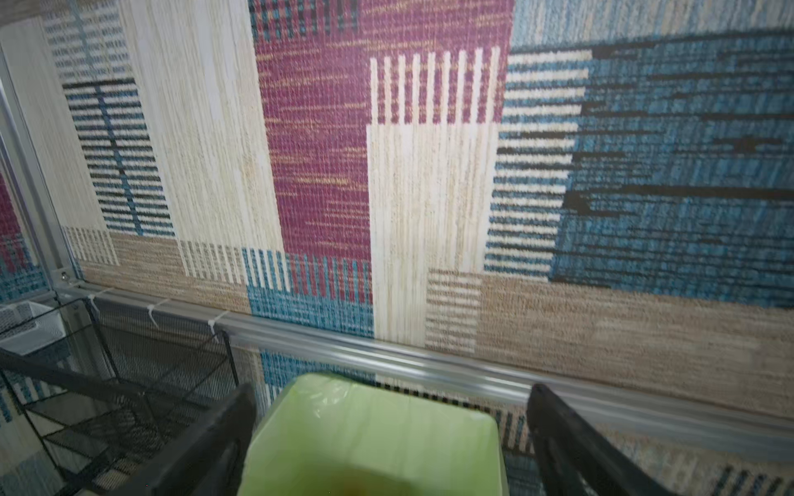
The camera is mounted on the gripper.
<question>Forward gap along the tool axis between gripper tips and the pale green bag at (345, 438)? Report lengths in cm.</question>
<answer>About 19.7 centimeters.</answer>
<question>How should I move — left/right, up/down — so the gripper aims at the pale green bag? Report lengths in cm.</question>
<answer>Approximately 6.9 centimeters to the left and 35.4 centimeters down.</answer>
